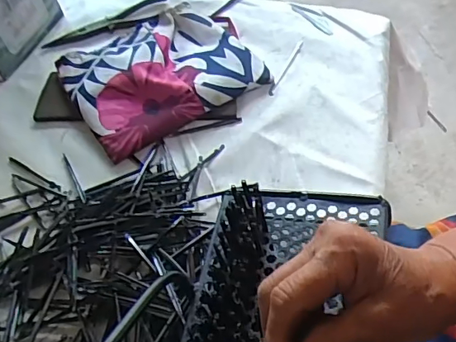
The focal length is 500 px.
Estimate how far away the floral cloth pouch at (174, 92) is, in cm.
65.9
